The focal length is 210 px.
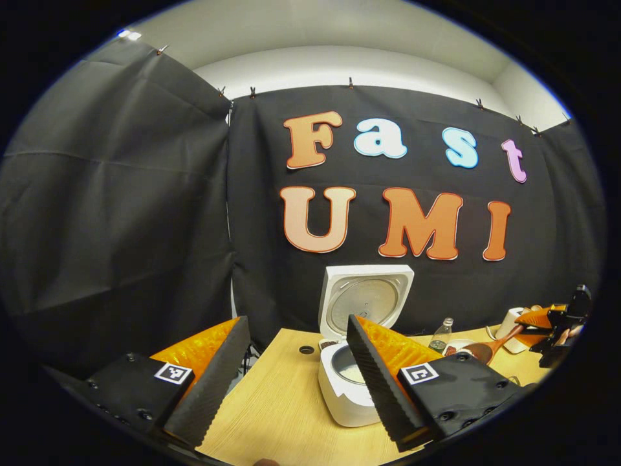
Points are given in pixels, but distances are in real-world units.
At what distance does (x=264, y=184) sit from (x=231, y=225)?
0.930 feet

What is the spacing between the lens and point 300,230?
902mm

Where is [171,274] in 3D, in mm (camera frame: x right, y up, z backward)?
(-491, -167, -604)

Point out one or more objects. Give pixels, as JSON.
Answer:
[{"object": "wooden spoon", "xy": [488, 349]}, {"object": "white rice cooker", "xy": [343, 393]}]

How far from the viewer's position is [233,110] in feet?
3.097

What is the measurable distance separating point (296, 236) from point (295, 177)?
0.984 feet

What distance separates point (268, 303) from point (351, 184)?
77.6 cm

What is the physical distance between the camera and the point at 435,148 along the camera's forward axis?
2.446 ft

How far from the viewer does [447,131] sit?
2.367 feet

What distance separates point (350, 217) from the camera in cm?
84.1

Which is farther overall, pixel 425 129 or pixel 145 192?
pixel 425 129

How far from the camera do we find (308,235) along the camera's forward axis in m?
0.893

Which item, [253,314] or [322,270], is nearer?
[322,270]

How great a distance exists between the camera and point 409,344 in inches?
3.61

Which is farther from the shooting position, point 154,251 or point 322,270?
point 322,270

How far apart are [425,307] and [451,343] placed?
240 mm

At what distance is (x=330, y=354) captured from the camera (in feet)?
1.465

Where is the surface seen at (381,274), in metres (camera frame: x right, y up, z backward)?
(0.168, -0.108, -0.455)
